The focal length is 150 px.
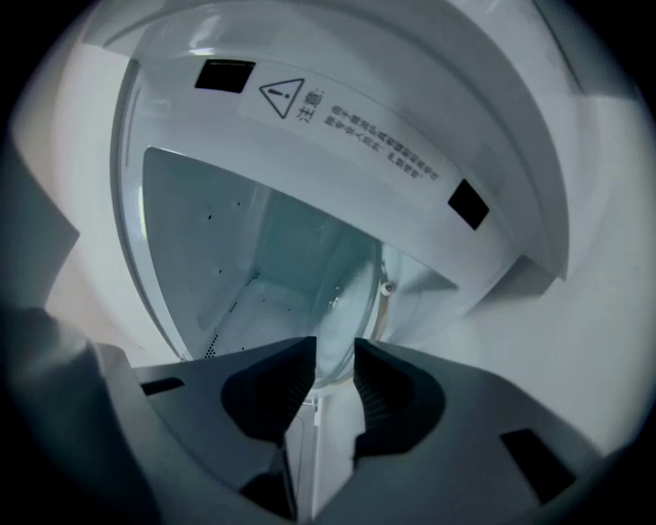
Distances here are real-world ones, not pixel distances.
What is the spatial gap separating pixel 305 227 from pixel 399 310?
0.745 feet

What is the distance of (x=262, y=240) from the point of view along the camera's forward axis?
0.302 metres

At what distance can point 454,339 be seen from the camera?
0.102 metres

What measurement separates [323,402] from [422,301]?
0.824 ft

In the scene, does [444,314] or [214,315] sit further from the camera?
[214,315]

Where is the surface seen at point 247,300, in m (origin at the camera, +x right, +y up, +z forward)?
(-0.177, -0.086, 0.303)

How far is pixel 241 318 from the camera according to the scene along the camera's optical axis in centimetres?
26.8

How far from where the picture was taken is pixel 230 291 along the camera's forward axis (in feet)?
0.836

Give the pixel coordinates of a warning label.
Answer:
(353, 122)

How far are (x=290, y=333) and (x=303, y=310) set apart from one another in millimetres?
70

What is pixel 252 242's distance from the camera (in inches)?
10.95

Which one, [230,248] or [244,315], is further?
[244,315]

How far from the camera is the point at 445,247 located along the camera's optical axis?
0.199ft

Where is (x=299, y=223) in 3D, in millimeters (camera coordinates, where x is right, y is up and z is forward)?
(-58, 73, 288)

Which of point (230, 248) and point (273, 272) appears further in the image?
point (273, 272)

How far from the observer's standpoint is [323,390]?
20.8 centimetres

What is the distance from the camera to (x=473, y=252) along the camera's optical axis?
62mm

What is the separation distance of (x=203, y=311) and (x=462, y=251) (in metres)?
0.287
